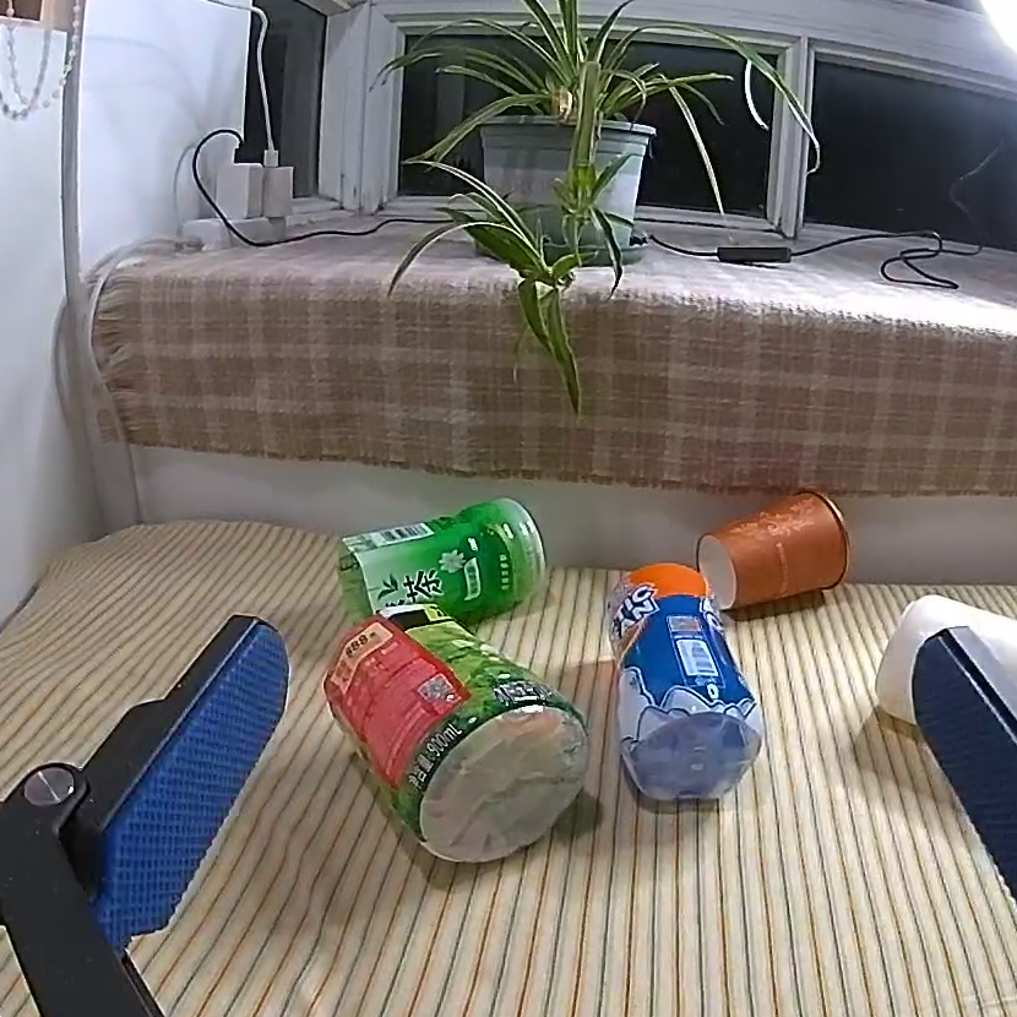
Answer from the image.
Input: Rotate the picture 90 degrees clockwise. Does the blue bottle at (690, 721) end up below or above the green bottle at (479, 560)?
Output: Below
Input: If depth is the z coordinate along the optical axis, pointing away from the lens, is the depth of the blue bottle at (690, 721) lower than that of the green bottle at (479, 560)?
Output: Yes
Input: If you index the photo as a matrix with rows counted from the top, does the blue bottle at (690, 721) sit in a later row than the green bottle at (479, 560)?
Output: Yes
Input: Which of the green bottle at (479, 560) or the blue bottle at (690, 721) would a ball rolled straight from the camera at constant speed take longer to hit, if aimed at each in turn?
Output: The green bottle
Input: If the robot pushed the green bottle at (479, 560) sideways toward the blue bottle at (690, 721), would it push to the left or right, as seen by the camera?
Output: Right
